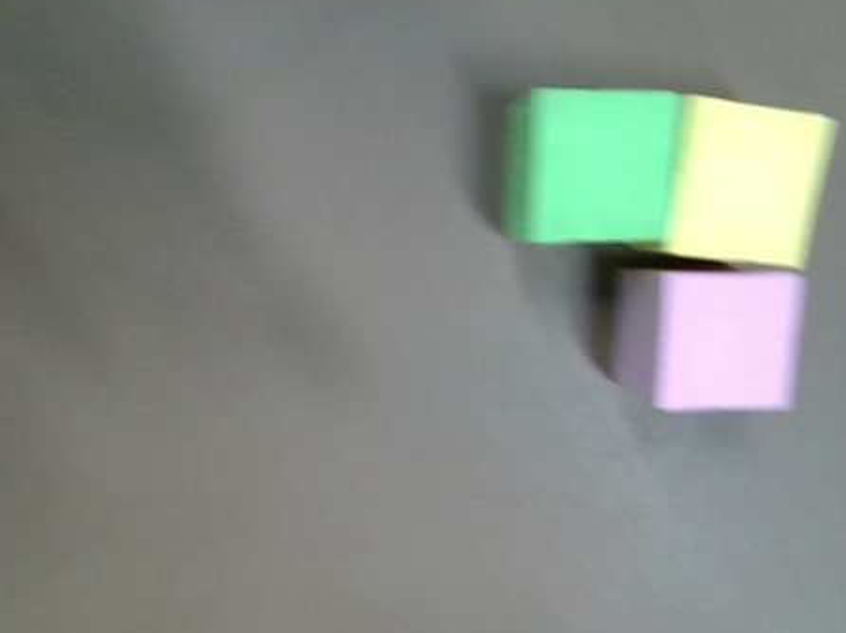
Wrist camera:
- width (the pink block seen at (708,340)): 82 millimeters
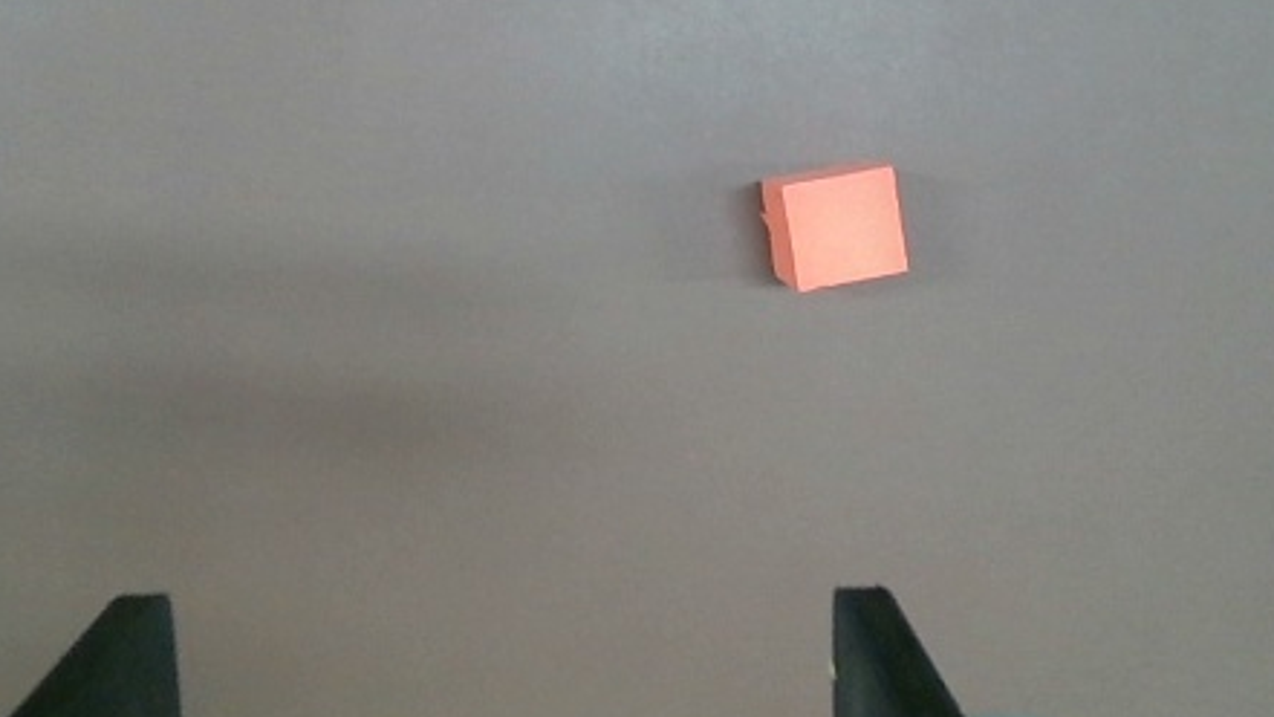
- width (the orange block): 68 millimeters
